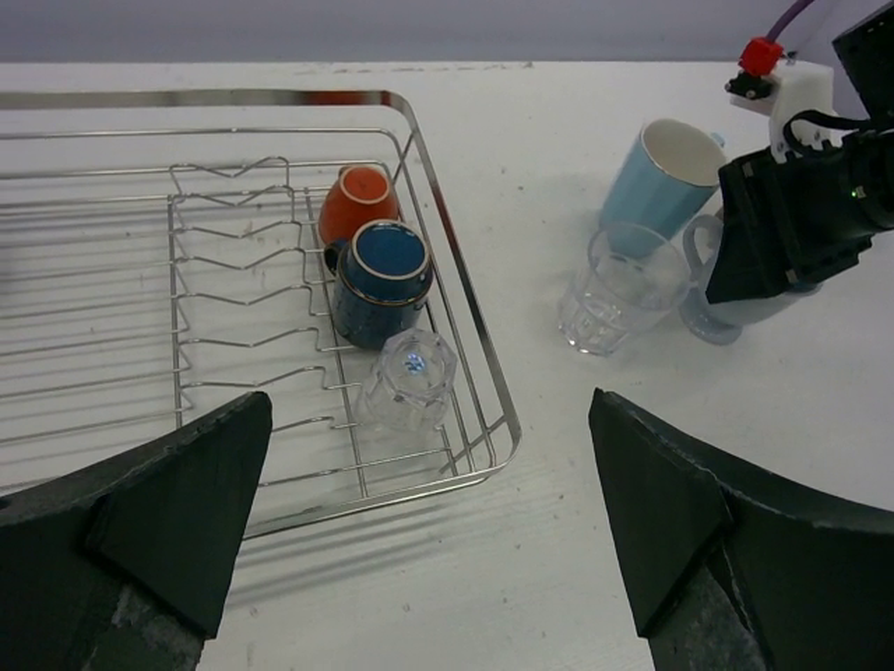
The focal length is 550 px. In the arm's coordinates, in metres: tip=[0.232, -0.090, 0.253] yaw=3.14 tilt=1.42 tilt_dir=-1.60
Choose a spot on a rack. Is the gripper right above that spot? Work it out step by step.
Rack: pixel (165, 283)
Going straight down, the gripper lands at: (371, 581)
Error right in the picture ≈ -0.177 m
Error up in the picture ≈ 0.209 m
Picture right, in the arm's axes = (cos(yaw), sin(yaw)) = (cos(3.14), sin(3.14)) = (-1.000, 0.002)
Picture up, in the arm's axes = (-sin(yaw), cos(yaw)) = (-0.002, -1.000)
Move = error right × picture right + error up × picture up = -0.177 × (-1.000, 0.002) + 0.209 × (-0.002, -1.000) = (0.177, -0.209) m
Goal = tip + move = (0.232, -0.090) + (0.177, -0.209) = (0.409, -0.299) m
Distance to move = √(0.177² + (-0.209)²) = 0.274 m
Lined up (within 0.02 m)? 0.274 ≥ 0.02, so no
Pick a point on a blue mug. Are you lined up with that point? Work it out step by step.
Blue mug: pixel (668, 178)
Going straight down, the gripper lands at: (371, 581)
Error right in the picture ≈ 0.209 m
Error up in the picture ≈ 0.287 m
Picture right, in the arm's axes = (cos(yaw), sin(yaw)) = (cos(3.14), sin(3.14)) = (-1.000, 0.002)
Picture up, in the arm's axes = (-sin(yaw), cos(yaw)) = (-0.002, -1.000)
Move = error right × picture right + error up × picture up = 0.209 × (-1.000, 0.002) + 0.287 × (-0.002, -1.000) = (-0.210, -0.287) m
Goal = tip + move = (0.232, -0.090) + (-0.210, -0.287) = (0.022, -0.377) m
Distance to move = √((-0.210)² + (-0.287)²) = 0.356 m
Lined up (within 0.02 m)? 0.356 ≥ 0.02, so no
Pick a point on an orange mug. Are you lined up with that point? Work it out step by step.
Orange mug: pixel (361, 199)
Going straight down, the gripper lands at: (371, 581)
Error right in the picture ≈ -0.032 m
Error up in the picture ≈ 0.244 m
Picture right, in the arm's axes = (cos(yaw), sin(yaw)) = (cos(3.14), sin(3.14)) = (-1.000, 0.002)
Picture up, in the arm's axes = (-sin(yaw), cos(yaw)) = (-0.002, -1.000)
Move = error right × picture right + error up × picture up = -0.032 × (-1.000, 0.002) + 0.244 × (-0.002, -1.000) = (0.032, -0.244) m
Goal = tip + move = (0.232, -0.090) + (0.032, -0.244) = (0.264, -0.334) m
Distance to move = √(0.032² + (-0.244)²) = 0.246 m
Lined up (within 0.02 m)? 0.246 ≥ 0.02, so no
